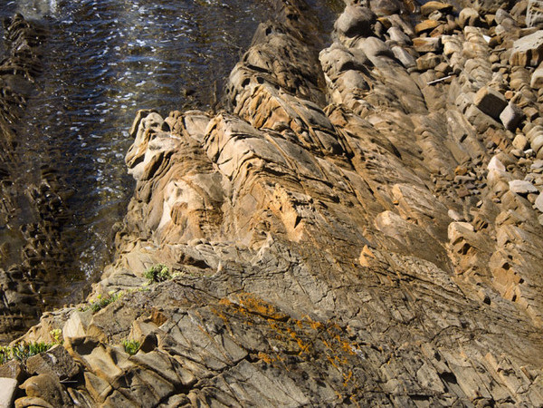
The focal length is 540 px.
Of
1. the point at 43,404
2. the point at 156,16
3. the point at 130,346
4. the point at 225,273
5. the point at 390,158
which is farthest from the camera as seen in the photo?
the point at 156,16

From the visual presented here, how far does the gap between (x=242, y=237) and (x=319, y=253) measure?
3.08 metres

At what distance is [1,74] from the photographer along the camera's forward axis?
32.3 meters

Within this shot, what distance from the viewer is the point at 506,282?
58.1ft

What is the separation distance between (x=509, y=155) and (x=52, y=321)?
2074 centimetres

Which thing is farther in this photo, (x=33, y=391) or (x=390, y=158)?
(x=390, y=158)

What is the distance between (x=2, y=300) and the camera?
20375mm

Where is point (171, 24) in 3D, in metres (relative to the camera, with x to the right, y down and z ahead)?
(-6.87, -12.35, 36.91)

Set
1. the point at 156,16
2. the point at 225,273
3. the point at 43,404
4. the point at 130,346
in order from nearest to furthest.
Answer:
1. the point at 43,404
2. the point at 130,346
3. the point at 225,273
4. the point at 156,16

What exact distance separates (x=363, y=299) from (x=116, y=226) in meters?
13.2

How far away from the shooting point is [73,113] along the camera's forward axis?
98.0 feet

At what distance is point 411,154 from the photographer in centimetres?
2506

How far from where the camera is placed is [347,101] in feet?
92.8

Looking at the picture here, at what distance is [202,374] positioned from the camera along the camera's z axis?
31.9 ft

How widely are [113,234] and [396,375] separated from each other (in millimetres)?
15171

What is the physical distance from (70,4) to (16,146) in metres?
16.4

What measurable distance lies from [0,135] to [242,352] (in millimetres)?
23123

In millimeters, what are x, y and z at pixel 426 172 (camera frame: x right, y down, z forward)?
(6992, -1407, 24188)

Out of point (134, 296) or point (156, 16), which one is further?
point (156, 16)

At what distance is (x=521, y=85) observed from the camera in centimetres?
2764

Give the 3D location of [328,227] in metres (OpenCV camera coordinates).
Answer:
(1.74, 0.70, 16.27)

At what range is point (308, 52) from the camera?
33500 millimetres

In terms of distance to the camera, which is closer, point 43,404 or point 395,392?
point 43,404
